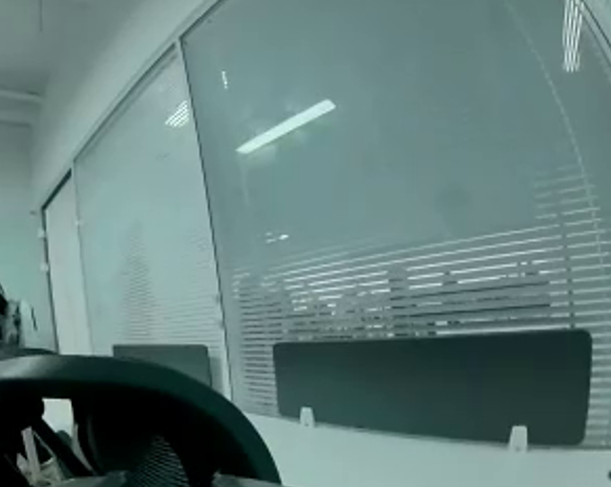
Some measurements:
Query: Say the depth of point (351,57).
Result: 952mm
Query: Need depth of point (410,208) from the camera.
Result: 855mm
Query: Point (250,269) or point (292,385), farther from camera?
Result: point (250,269)
Query: distance camera point (225,309)
Result: 1119mm
